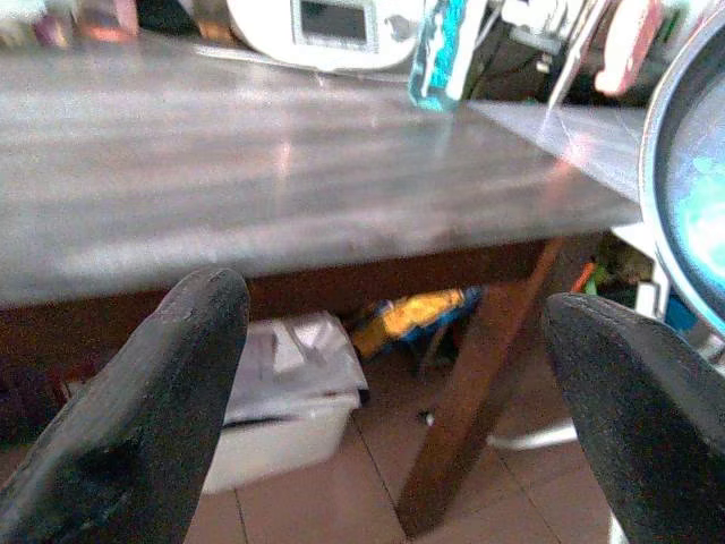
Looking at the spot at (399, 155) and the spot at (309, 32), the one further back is the spot at (309, 32).
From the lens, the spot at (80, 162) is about 310 mm away.
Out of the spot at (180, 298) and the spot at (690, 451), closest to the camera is the spot at (690, 451).
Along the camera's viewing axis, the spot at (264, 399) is 717 mm out.
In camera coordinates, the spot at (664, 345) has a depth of 74 mm.
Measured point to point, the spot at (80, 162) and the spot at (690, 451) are 357 mm apart.
